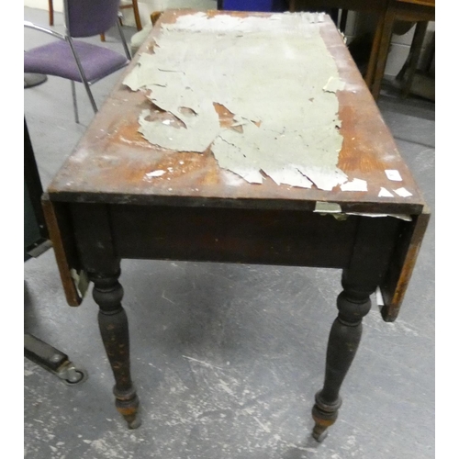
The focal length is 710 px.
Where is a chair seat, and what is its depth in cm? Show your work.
Position in the image: (67, 63)
Opposite edges: (24, 59), (128, 61)
Apparent size = √((128 − 24)² + (61 − 59)²) = 104 px
Real size ≈ 39.7 cm
Distance from the camera = focal length × real size / apparent size = 710 × 39.7 / 104 = 271.0 cm
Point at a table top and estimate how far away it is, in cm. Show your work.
Position in the image: (202, 175)
Opposite edges: (70, 156), (397, 151)
Apparent size = √((397 − 70)² + (156 − 151)²) = 327 px
Real size ≈ 64.6 cm
Distance from the camera = focal length × real size / apparent size = 710 × 64.6 / 327 = 140.3 cm
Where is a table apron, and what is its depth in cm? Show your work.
Position in the image: (232, 235)
Opposite edges: (111, 228), (353, 240)
Apparent size = √((353 − 111)² + (240 − 228)²) = 242 px
Real size ≈ 48.3 cm
Distance from the camera = focal length × real size / apparent size = 710 × 48.3 / 242 = 141.7 cm
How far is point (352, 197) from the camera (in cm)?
130.0
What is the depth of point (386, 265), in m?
1.41
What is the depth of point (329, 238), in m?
1.39
